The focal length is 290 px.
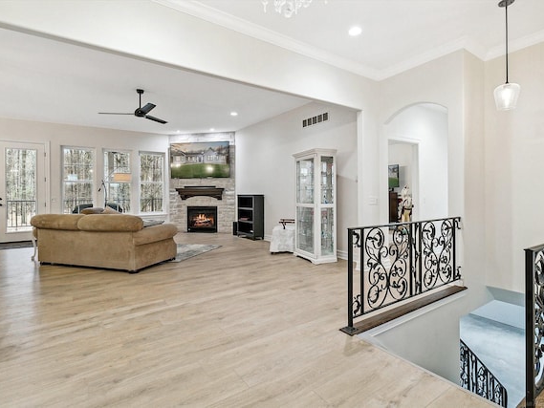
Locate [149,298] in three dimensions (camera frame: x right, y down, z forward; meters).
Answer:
(-1.37, 1.06, 3.26)

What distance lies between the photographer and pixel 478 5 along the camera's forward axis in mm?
2981

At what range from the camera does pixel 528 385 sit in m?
1.68

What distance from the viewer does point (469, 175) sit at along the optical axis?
12.2 ft

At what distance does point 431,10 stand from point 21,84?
20.6 feet

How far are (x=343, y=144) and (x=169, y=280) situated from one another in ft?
12.1

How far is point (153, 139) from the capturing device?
885cm

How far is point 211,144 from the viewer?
8839 millimetres

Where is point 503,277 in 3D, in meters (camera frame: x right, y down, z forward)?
(3.12, 0.99, 3.90)

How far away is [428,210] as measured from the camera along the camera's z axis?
604 cm

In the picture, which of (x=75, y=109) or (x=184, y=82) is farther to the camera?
(x=75, y=109)

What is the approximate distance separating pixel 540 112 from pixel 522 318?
14.2 ft

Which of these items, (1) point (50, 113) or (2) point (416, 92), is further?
(1) point (50, 113)

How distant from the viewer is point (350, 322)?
8.22ft

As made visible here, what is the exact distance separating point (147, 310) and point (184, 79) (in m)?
3.62

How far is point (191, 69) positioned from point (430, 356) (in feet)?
13.0

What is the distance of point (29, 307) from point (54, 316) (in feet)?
1.64

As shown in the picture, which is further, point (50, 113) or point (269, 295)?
point (50, 113)

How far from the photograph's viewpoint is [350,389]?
177cm

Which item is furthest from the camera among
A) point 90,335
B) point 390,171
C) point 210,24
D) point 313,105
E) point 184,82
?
point 390,171

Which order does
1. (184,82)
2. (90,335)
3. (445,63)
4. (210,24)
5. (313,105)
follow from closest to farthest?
(90,335), (210,24), (445,63), (184,82), (313,105)

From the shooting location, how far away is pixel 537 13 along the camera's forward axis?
10.2 feet

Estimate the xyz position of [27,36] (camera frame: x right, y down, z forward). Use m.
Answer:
(-2.89, -1.98, 3.43)
